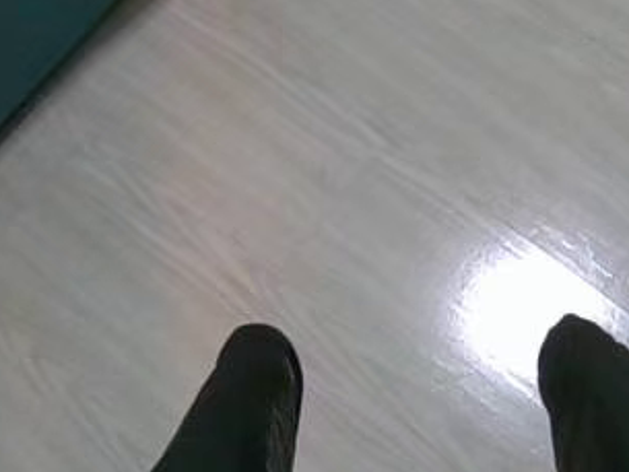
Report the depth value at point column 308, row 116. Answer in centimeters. ~74.5 centimeters.
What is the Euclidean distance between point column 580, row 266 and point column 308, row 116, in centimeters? ~26.7 centimeters.
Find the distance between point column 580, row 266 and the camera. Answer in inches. ~26.0 inches.
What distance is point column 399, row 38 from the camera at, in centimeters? ~75.4 centimeters.
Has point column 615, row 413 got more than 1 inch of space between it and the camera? Yes.
